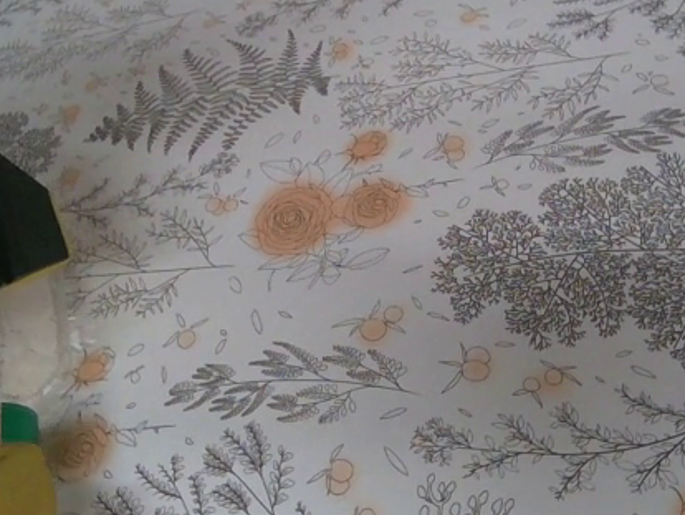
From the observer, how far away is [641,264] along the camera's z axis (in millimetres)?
266

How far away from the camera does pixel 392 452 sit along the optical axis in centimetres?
25.4

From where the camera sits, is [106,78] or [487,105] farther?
[106,78]

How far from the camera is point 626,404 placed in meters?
0.240

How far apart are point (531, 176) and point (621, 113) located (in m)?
0.056

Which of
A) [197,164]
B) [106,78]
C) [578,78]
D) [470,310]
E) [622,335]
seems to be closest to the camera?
[622,335]

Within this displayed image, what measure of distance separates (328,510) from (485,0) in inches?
11.57

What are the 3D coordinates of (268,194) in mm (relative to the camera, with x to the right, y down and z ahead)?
(-38, -33, 340)

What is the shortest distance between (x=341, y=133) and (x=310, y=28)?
0.097 m

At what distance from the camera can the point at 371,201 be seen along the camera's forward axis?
12.62 inches

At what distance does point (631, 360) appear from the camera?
24.7cm

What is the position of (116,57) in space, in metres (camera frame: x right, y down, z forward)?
(-0.156, -0.138, 0.443)

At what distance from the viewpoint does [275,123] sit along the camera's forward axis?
367mm

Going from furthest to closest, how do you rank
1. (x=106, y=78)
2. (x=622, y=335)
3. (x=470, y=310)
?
(x=106, y=78), (x=470, y=310), (x=622, y=335)

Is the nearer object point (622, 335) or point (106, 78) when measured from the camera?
point (622, 335)

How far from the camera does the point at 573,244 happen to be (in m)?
0.279

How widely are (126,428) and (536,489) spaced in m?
0.175

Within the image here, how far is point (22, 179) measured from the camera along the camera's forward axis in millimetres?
278

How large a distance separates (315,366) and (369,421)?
1.38 inches

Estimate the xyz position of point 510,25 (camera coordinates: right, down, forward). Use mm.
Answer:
(96, -132, 359)

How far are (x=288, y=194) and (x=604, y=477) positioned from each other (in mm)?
196

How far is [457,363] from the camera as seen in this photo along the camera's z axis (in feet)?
0.871

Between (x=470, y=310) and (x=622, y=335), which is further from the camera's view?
(x=470, y=310)
